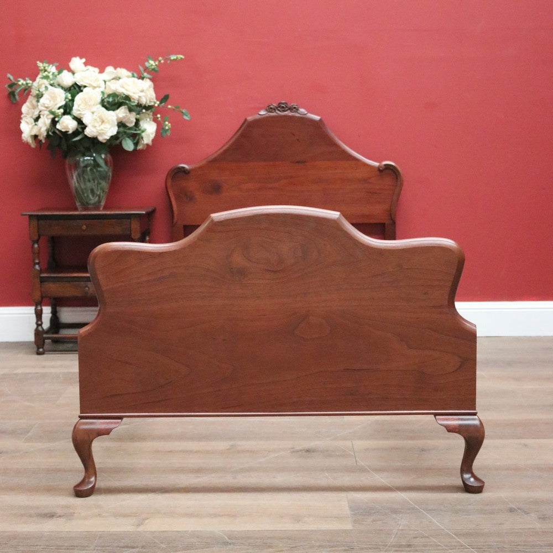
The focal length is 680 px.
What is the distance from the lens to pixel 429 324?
1.65 m

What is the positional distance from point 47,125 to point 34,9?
0.69m

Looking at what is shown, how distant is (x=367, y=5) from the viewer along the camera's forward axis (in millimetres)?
3309

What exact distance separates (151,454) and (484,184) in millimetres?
2222

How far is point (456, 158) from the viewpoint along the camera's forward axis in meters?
3.41

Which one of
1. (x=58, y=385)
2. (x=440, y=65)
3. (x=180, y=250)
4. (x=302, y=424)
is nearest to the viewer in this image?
(x=180, y=250)

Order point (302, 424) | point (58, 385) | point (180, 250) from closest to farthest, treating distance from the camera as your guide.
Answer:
point (180, 250) < point (302, 424) < point (58, 385)

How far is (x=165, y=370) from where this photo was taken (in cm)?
167

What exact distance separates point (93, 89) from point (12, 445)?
5.57ft

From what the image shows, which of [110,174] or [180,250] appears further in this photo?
[110,174]

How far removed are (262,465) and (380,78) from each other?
7.02 feet

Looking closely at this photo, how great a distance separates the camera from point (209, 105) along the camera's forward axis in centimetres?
338

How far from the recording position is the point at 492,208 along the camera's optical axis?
11.3 ft

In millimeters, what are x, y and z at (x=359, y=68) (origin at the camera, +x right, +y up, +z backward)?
(409, 1023, -3352)

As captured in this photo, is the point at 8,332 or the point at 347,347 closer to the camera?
the point at 347,347

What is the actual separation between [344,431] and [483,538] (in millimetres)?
753

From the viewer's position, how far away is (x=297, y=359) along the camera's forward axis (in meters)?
1.67

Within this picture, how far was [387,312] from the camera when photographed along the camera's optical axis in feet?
5.41

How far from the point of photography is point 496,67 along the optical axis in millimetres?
3348

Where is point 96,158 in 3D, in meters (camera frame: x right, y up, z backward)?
(-0.82, 0.54, -3.12)

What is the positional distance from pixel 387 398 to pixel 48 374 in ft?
5.72

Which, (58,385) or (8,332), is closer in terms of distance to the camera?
(58,385)

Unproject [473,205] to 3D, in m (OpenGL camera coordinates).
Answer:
(1.00, 0.36, -3.45)
